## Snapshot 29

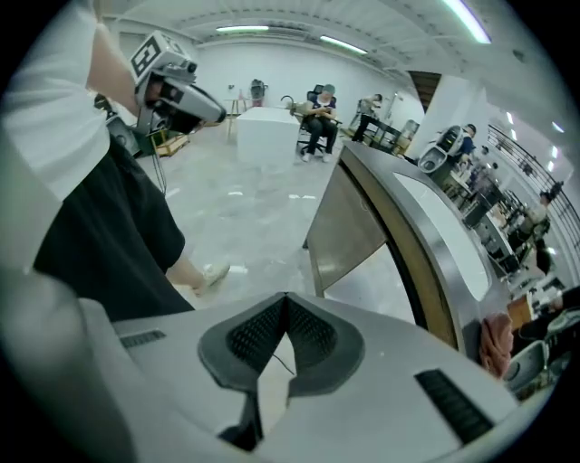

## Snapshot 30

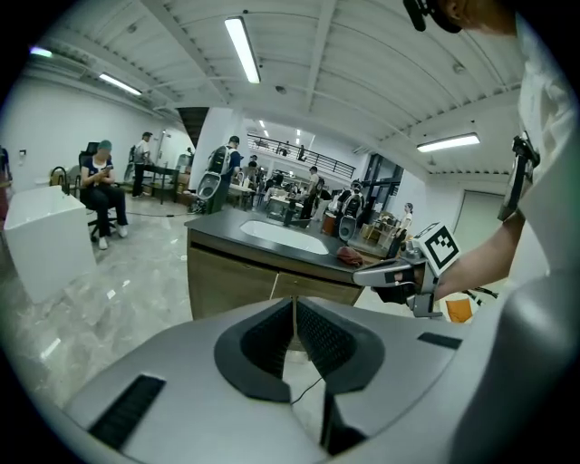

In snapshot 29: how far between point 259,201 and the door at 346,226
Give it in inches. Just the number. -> 38.6
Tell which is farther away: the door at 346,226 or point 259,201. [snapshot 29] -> point 259,201
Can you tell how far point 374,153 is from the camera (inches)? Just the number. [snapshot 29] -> 17.3
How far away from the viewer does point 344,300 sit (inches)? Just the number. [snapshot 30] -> 22.7
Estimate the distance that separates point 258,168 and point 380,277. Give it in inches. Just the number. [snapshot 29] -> 69.8
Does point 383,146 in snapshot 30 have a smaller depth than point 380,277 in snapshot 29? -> No
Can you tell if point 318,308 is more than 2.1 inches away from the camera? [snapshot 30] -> Yes
